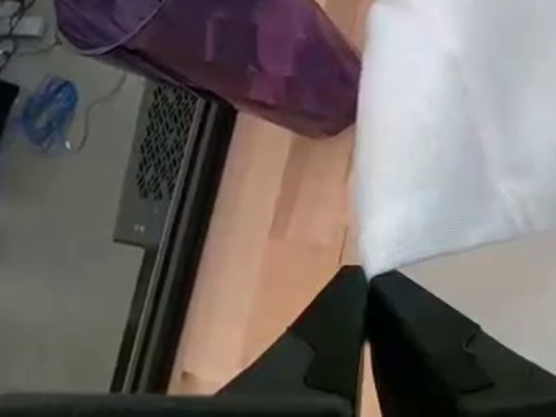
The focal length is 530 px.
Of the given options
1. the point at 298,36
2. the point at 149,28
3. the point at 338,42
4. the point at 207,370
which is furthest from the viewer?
the point at 207,370

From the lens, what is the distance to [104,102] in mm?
1875

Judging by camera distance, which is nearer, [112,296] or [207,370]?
[207,370]

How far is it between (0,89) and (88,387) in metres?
1.293

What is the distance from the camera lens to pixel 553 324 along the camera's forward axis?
23.0 cm

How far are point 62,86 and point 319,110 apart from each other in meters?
1.994

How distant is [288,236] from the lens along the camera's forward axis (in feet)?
1.075

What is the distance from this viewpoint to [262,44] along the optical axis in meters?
0.230

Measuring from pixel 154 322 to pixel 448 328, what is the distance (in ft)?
1.019

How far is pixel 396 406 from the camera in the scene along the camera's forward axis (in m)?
0.082

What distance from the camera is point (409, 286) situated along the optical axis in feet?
0.297

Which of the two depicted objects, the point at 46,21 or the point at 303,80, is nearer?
the point at 303,80

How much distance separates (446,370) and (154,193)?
27.68 inches

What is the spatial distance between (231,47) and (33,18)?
2380 millimetres

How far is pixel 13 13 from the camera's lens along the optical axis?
232.4 cm

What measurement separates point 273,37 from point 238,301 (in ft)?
0.574

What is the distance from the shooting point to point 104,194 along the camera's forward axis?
70.32 inches

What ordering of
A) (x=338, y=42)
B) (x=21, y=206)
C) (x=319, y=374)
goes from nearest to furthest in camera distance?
(x=319, y=374) → (x=338, y=42) → (x=21, y=206)

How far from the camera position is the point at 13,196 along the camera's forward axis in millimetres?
2116

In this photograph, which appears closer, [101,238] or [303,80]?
[303,80]

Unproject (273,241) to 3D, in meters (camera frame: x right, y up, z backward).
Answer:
(-0.002, -0.021, -0.333)

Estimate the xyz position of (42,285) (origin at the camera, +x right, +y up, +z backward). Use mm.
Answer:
(-815, -267, -1897)

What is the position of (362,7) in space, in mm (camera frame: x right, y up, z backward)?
(54, 127, -325)
